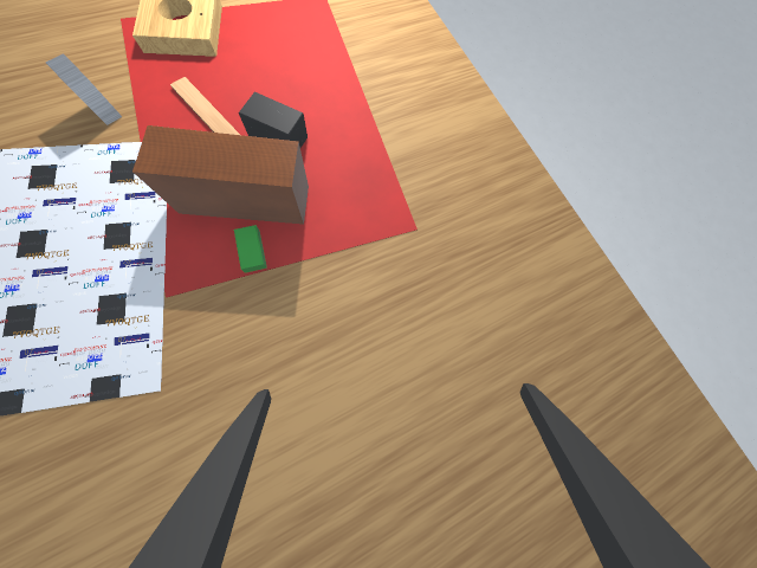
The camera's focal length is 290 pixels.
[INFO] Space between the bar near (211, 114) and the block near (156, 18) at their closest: 44mm
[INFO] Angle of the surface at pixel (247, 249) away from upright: 90 deg
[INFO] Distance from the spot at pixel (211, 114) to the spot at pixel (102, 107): 116mm
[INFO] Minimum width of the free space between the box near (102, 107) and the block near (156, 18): 85mm
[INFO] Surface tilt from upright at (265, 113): 90 deg
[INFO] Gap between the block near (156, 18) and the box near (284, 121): 123mm
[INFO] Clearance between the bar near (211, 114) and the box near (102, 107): 71mm
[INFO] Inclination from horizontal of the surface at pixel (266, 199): 90 deg
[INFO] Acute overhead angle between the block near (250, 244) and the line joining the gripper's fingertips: 75 deg
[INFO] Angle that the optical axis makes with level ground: 73 deg
